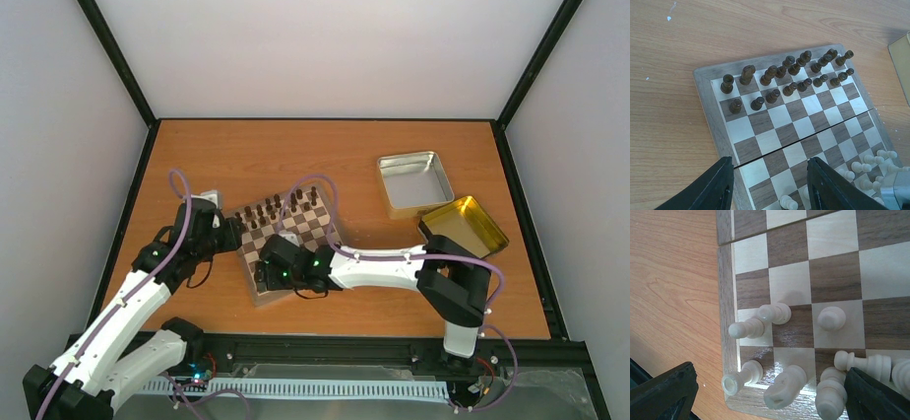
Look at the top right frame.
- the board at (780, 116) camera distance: 25.4 centimetres
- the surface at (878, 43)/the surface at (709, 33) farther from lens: the surface at (878, 43)
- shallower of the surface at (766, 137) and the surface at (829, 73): the surface at (766, 137)
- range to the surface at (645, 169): 20.4 centimetres
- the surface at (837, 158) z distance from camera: 26.3 centimetres
